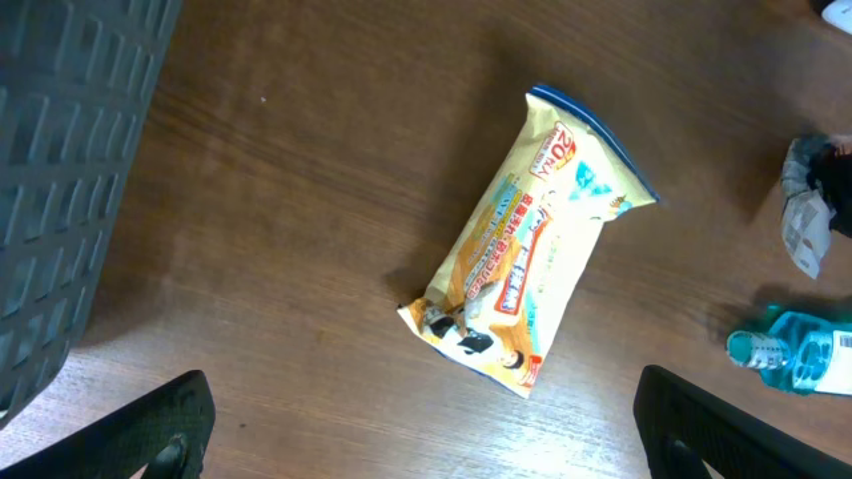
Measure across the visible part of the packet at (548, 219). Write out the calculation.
Actual span ≈ 19.7 cm
Edges: (462, 364), (604, 126)
Apparent span = √((604 − 462)² + (364 − 126)²) = 277 px
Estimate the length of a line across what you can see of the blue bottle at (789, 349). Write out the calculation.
Actual span ≈ 7.0 cm
Edges: (789, 312), (789, 391)
Apparent span = 391 − 312 = 79 px
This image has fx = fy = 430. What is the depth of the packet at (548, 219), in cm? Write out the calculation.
Distance from the camera = focal length × actual span / apparent span = 430 × 19.7 / 277 = 30.6 cm
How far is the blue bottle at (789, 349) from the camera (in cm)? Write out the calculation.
Distance from the camera = focal length × actual span / apparent span = 430 × 7.0 / 79 = 38.1 cm
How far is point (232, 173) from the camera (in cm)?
30.8
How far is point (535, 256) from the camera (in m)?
0.33
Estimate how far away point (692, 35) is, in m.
0.35
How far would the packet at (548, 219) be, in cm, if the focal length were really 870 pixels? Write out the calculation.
Distance from the camera = focal length × actual span / apparent span = 870 × 19.7 / 277 = 61.9 cm
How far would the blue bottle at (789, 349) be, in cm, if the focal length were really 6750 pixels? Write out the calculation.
Distance from the camera = focal length × actual span / apparent span = 6750 × 7.0 / 79 = 598.1 cm
